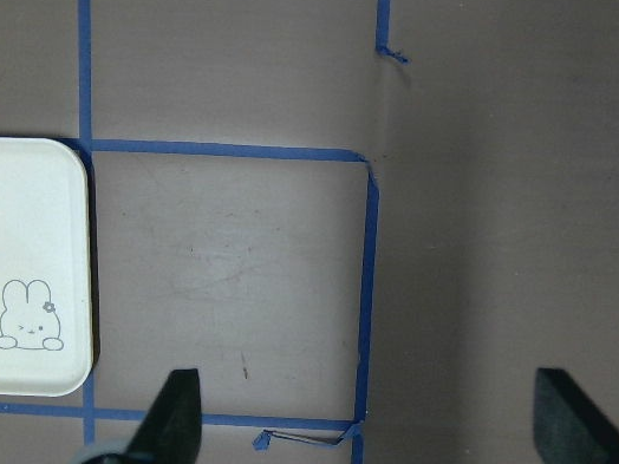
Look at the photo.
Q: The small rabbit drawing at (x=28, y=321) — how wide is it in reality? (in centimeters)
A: Just about 4.9cm.
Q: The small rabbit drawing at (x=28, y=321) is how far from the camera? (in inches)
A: Close to 18.7in.
